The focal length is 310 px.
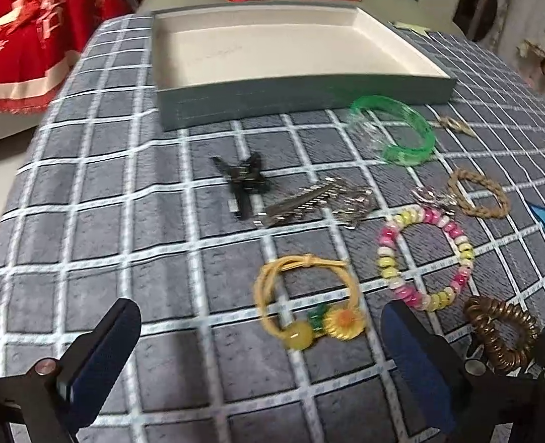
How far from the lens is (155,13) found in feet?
0.956

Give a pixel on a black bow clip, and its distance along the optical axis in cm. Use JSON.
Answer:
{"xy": [243, 177], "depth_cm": 17.7}

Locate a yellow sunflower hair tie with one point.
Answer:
[305, 302]

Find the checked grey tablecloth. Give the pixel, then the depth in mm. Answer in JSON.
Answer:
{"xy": [165, 273], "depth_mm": 151}

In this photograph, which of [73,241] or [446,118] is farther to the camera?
[446,118]

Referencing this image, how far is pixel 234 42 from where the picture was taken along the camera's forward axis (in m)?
0.305

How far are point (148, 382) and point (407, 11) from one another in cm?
111.9

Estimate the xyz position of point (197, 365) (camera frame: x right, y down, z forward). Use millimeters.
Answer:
(-33, 65, 127)

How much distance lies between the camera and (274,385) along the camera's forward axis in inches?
4.92

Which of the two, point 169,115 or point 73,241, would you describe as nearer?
point 73,241

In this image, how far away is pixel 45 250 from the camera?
0.484 feet

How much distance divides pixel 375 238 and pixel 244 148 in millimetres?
104

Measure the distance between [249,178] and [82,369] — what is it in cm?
13.6

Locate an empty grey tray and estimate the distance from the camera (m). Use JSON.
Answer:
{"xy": [305, 93], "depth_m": 0.222}

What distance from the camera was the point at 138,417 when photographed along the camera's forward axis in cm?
11.0

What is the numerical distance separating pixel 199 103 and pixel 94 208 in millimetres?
99

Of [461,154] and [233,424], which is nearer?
[233,424]

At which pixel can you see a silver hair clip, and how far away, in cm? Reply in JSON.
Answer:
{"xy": [305, 202], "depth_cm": 18.2}

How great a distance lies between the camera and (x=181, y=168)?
192 mm

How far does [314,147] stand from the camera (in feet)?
0.706

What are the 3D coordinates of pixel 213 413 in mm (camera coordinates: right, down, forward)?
(-25, 84, 115)

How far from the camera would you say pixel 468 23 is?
3.997 feet
